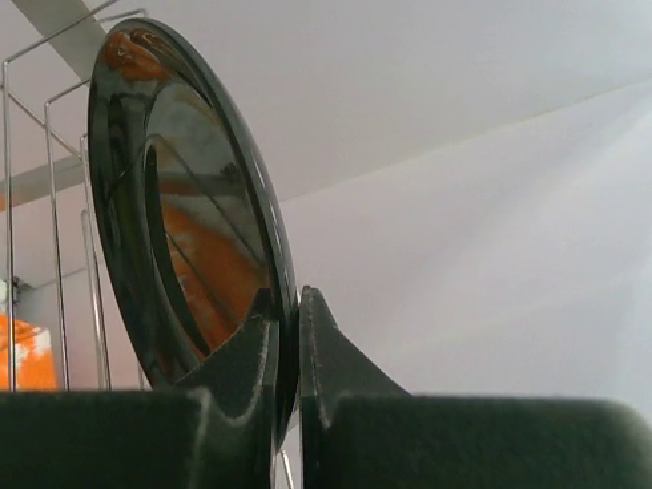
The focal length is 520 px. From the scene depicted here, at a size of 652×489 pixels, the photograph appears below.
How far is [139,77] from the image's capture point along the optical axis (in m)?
0.177

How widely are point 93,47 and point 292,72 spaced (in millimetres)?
301

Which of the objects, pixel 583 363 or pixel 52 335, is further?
pixel 52 335

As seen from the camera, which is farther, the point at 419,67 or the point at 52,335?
the point at 52,335

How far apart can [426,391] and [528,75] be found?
0.392 m

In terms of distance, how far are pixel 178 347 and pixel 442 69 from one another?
0.498 meters

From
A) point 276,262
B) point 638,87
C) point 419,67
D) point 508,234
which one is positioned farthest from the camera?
point 638,87

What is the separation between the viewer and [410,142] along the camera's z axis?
68.3 centimetres

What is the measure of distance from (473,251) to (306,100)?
0.262 meters

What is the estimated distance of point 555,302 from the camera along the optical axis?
579 mm

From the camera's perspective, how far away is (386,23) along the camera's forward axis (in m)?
0.521

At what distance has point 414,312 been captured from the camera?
1.991 ft

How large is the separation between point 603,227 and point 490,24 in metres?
0.261

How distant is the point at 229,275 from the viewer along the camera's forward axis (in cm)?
17.2

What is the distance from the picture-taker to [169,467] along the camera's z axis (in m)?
0.031

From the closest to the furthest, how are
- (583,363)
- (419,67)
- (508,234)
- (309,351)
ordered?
(309,351) < (583,363) < (419,67) < (508,234)

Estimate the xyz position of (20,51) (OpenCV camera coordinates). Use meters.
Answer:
(-0.249, -0.158, 0.404)

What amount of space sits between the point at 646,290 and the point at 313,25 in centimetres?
43.9

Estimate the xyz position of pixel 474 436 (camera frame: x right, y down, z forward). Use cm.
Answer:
(0.9, 1.2, 3.3)

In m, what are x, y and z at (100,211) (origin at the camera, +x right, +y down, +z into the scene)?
(-0.095, -0.014, 0.214)

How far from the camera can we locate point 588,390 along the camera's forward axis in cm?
53.2

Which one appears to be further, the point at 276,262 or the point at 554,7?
the point at 554,7

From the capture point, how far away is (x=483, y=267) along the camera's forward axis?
2.013ft
